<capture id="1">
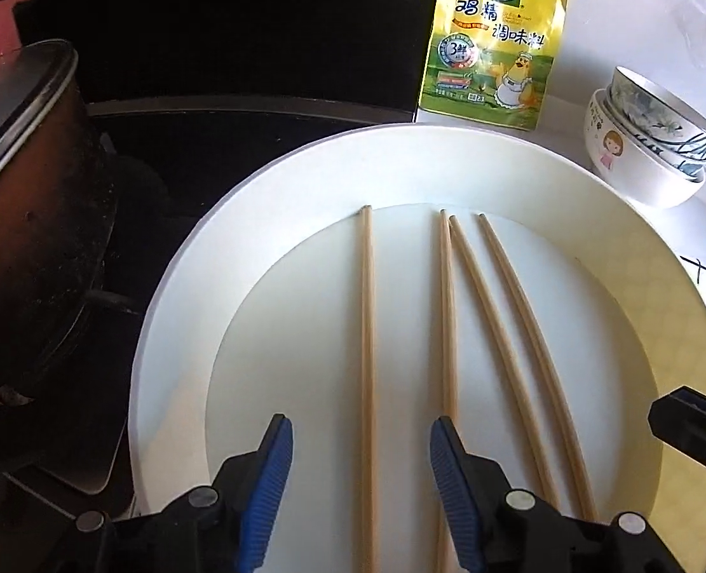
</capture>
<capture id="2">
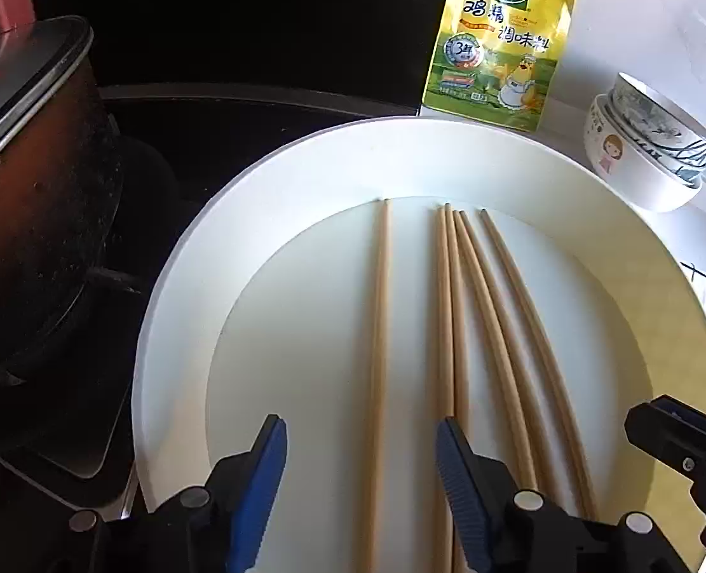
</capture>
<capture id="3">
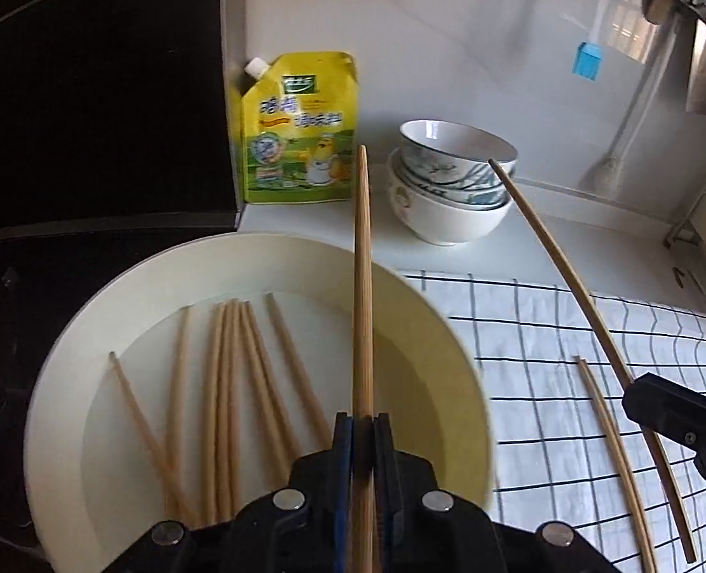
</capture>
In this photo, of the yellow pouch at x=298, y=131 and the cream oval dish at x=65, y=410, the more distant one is the yellow pouch.
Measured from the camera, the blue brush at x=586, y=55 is 28 centimeters away.
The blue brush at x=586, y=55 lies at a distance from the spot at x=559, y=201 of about 24 centimeters.
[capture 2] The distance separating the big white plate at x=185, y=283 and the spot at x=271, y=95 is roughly 27 centimeters.
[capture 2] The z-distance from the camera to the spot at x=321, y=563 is 13 centimeters.
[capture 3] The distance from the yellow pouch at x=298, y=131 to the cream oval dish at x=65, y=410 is 35 centimeters.
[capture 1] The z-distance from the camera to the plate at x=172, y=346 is 14 centimeters.
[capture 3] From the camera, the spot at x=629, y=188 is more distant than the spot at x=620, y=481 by 21 centimeters.
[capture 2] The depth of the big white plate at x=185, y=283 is 15 centimeters.
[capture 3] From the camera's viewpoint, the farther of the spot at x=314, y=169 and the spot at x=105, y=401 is the spot at x=314, y=169.
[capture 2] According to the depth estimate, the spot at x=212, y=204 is 16 centimeters from the camera.
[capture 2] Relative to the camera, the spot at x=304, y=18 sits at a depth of 27 centimeters.
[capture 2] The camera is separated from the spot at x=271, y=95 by 34 centimeters.
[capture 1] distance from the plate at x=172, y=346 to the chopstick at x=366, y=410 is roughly 9 centimeters
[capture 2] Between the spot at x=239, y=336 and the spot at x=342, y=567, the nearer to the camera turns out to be the spot at x=342, y=567.
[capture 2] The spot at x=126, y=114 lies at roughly 33 centimeters from the camera.
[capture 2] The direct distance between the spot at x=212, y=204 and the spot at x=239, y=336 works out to 7 centimeters.
